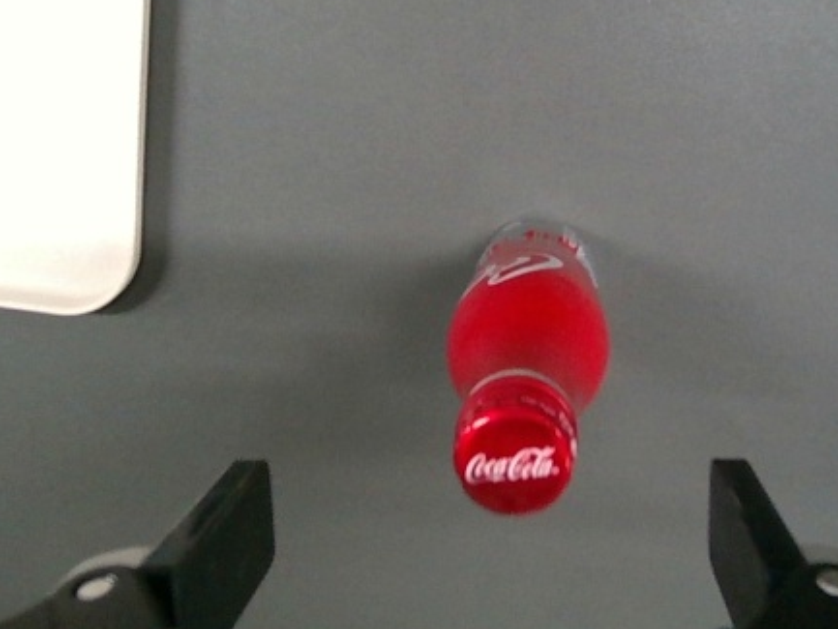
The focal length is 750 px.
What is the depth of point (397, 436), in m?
0.34
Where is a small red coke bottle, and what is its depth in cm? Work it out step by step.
Position in the image: (527, 337)
Edge pixels: (449, 367), (604, 367)
Apparent span = 604 − 449 = 155 px
Real span ≈ 4.6 cm
Depth = focal length × real span / apparent span = 750 × 4.6 / 155 = 22.3 cm
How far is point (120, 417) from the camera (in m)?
0.34
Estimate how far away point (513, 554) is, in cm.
34.9
